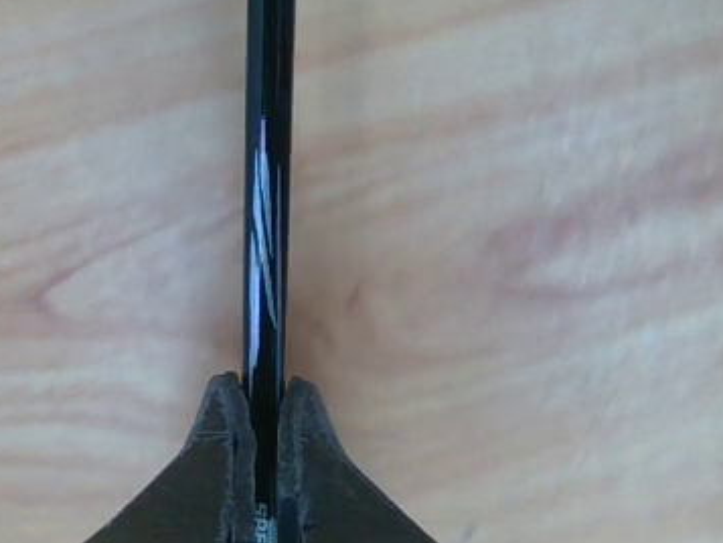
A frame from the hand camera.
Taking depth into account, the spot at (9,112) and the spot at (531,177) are 8.9 centimetres apart.
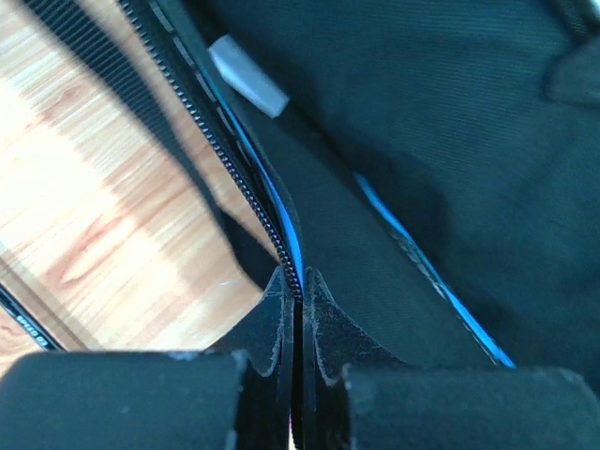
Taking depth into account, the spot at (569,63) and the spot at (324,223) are 12.2 centimetres apart.
